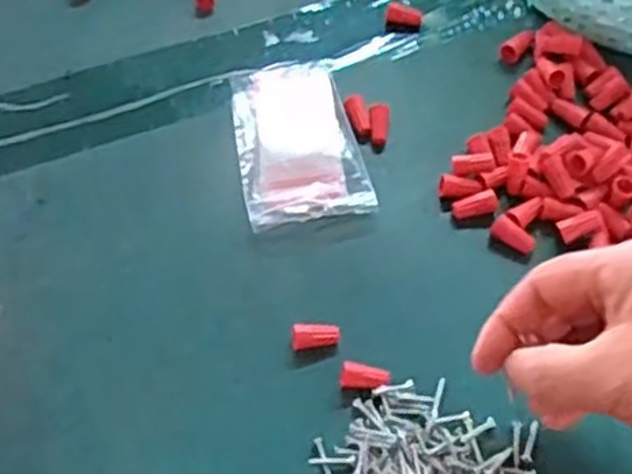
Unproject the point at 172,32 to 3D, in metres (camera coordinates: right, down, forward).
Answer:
(-0.089, -0.127, 0.539)

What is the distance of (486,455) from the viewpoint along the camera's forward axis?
392mm

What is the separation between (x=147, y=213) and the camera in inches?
18.21

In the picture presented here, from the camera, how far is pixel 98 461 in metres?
0.397

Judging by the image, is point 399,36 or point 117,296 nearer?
point 117,296

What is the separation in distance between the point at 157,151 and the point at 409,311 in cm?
16.8

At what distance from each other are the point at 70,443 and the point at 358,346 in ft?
0.466

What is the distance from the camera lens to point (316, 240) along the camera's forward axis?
448 millimetres

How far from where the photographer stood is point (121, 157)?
48.8 centimetres

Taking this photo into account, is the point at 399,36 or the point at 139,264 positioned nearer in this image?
the point at 139,264

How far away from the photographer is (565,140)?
1.577 ft

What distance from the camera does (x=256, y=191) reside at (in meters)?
0.463

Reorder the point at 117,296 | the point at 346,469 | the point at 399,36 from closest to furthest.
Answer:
the point at 346,469, the point at 117,296, the point at 399,36

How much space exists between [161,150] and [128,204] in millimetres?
39

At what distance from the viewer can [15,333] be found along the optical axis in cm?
43.0

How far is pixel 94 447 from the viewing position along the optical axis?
1.312 ft

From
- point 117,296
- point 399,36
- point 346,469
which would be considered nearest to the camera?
point 346,469

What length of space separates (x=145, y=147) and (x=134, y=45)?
3.19 inches

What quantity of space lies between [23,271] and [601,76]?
33.6 centimetres

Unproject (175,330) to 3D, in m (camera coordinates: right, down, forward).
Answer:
(-0.069, 0.046, 0.427)

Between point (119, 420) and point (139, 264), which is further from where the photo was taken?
point (139, 264)

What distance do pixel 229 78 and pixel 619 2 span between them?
22.0 cm

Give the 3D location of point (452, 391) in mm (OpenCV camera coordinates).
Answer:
(64, 72, 408)
